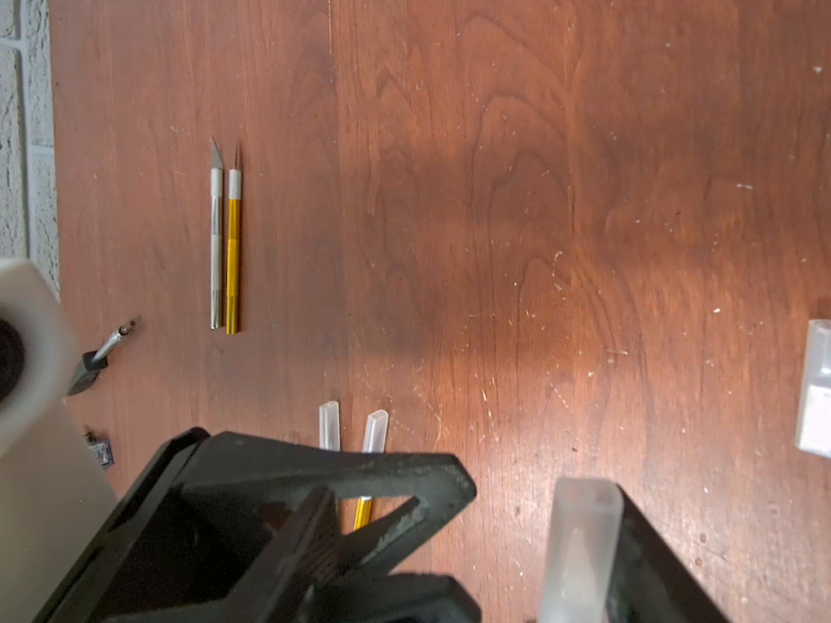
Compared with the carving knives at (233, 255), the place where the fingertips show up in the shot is lower.
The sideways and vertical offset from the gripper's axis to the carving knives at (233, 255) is 0.173 metres left and 0.063 metres down.
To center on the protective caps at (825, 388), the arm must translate right.
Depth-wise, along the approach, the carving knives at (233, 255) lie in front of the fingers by 0.234 metres.
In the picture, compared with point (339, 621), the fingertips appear higher.
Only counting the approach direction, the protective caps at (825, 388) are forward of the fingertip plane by 0.049 metres.
